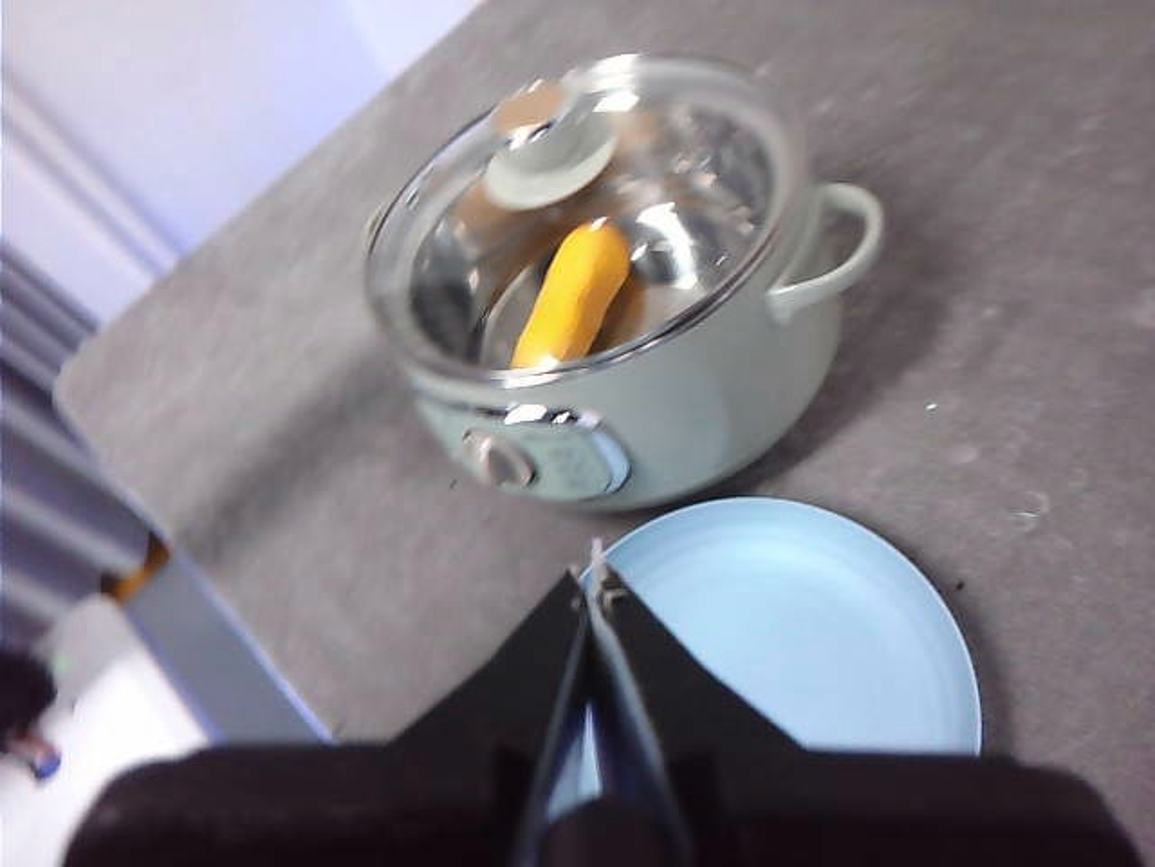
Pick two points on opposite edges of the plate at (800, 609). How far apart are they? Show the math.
Real size: about 16.7 cm
Opposite edges: (678, 511), (976, 748)
Apparent size = sqrt((976 - 678)^2 + (748 - 511)^2) = 381 px
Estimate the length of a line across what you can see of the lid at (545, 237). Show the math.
Real size: about 22.6 cm
Opposite edges: (381, 320), (781, 119)
Apparent size = sqrt((781 - 381)^2 + (320 - 119)^2) = 448 px
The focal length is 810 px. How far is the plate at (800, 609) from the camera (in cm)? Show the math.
Distance = focal length * real size / apparent size = 810 * 16.7 / 381 = 35.5 cm
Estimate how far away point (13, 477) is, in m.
1.377
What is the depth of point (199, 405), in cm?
66.2
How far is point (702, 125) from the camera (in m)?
0.456
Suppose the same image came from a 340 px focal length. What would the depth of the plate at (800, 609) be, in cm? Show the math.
Distance = focal length * real size / apparent size = 340 * 16.7 / 381 = 14.9 cm
